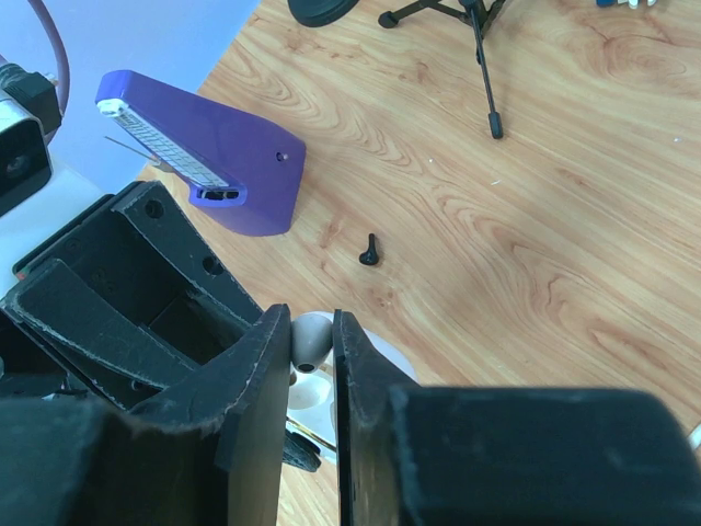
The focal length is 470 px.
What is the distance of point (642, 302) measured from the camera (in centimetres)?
32.6

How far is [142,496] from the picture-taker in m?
0.040

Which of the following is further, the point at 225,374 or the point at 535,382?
the point at 535,382

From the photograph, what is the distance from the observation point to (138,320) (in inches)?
7.69

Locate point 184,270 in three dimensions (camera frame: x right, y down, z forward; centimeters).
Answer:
(-6.7, 0.3, 18.7)

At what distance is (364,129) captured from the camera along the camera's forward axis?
47.7cm

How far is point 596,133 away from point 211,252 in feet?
1.043

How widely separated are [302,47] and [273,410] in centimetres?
53.6

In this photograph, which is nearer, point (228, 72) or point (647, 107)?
point (647, 107)

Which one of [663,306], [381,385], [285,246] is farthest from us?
[285,246]

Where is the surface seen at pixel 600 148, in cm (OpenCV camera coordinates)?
(19.1, -8.8, 36.4)

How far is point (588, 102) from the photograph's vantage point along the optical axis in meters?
0.378

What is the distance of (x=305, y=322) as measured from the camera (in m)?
0.143

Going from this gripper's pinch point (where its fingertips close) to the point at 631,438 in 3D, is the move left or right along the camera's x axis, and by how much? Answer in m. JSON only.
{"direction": "right", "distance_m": 0.032}

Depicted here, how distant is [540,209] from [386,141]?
0.162m

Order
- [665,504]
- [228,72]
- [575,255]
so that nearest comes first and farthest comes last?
[665,504], [575,255], [228,72]

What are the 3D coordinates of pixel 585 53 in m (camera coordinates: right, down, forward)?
(0.192, -0.172, 0.389)

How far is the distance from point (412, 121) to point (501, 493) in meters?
0.450

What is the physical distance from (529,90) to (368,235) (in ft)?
0.608

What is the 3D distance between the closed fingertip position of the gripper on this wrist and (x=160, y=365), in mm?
65

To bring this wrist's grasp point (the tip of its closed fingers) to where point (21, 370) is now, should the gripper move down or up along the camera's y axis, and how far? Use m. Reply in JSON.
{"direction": "down", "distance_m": 0.044}

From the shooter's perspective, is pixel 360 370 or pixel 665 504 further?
pixel 360 370

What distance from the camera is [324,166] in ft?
1.602

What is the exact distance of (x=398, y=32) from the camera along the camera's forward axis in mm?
488

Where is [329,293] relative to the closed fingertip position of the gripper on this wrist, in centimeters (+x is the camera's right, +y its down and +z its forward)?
(-0.8, 1.1, 29.6)

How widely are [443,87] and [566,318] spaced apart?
9.41 inches

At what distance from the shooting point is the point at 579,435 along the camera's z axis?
3.3 cm
